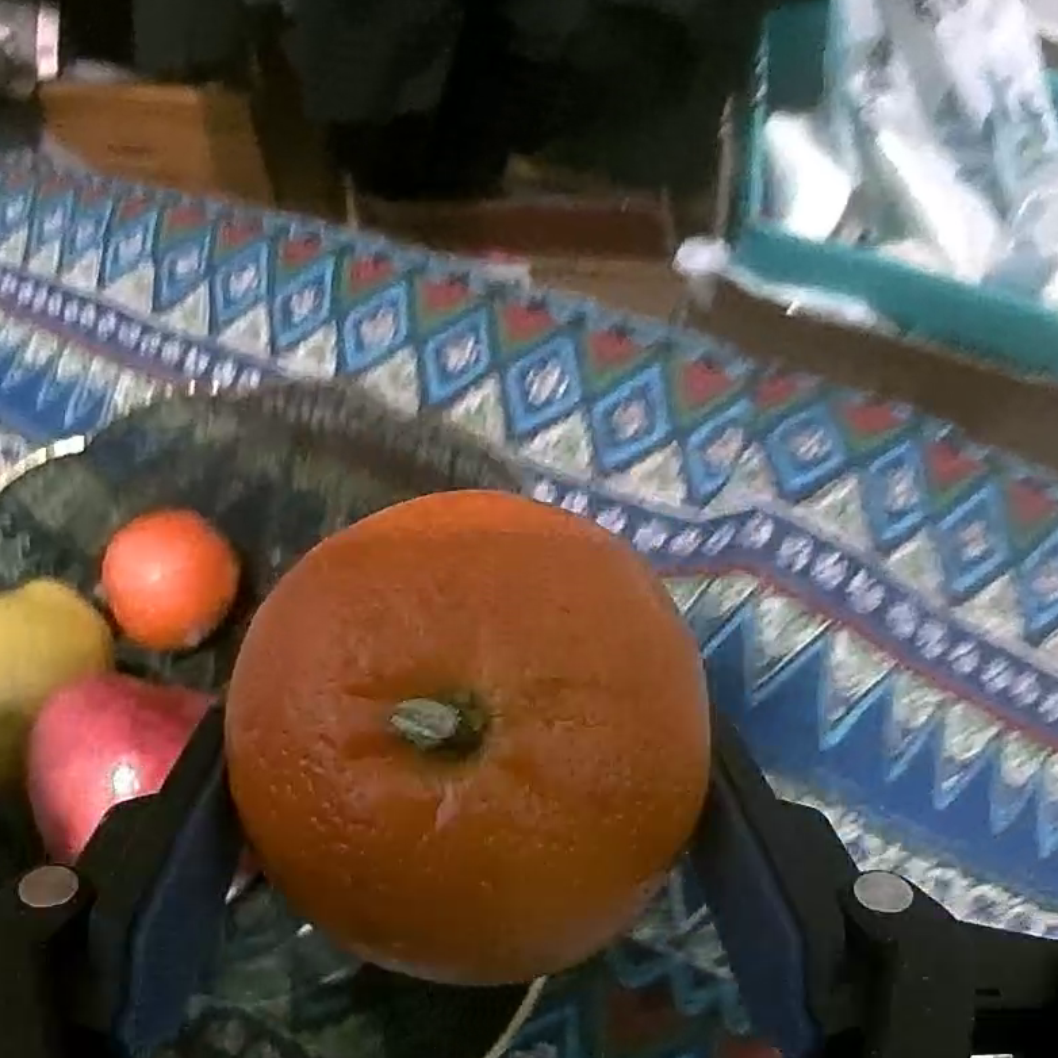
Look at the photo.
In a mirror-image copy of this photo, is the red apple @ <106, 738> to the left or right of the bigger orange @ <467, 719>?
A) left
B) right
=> B) right
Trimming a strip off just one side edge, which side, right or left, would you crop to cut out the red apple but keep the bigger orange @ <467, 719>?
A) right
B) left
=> B) left
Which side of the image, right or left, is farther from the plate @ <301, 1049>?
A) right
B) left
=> A) right
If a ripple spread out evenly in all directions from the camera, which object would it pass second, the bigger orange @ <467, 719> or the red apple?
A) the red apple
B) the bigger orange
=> A) the red apple
